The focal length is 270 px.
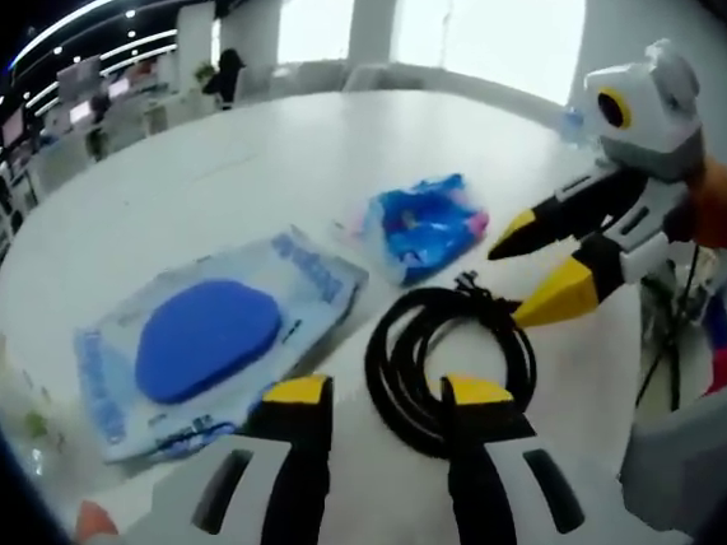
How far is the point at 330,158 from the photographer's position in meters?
0.381

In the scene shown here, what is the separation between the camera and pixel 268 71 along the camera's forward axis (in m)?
1.961

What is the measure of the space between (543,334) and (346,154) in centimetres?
36.3

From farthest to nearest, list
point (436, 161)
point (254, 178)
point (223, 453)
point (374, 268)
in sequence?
1. point (436, 161)
2. point (254, 178)
3. point (374, 268)
4. point (223, 453)

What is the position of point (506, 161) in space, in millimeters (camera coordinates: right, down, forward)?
(283, -223, 454)

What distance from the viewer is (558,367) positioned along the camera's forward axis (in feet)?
0.484

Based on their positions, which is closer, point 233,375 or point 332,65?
point 233,375

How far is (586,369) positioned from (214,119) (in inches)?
39.53

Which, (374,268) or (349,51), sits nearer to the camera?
(374,268)

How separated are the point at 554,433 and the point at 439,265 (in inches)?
6.19

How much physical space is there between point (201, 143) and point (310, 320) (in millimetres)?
546

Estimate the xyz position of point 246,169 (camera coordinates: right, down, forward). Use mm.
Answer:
(-173, -146, 348)

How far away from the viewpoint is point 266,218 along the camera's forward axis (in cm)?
25.9

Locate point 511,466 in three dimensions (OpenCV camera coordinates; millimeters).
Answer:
(38, 53, 51)

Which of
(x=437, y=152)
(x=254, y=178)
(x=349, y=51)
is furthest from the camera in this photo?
(x=349, y=51)

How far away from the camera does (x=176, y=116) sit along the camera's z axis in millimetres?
1925

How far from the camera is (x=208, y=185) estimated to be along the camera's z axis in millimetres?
316

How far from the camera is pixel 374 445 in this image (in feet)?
0.392

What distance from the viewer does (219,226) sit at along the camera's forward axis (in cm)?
24.7

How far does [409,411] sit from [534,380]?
0.082 metres

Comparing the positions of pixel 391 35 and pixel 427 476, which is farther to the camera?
pixel 391 35

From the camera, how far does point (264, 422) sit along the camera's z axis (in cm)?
7.6

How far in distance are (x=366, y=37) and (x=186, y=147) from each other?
2774 millimetres
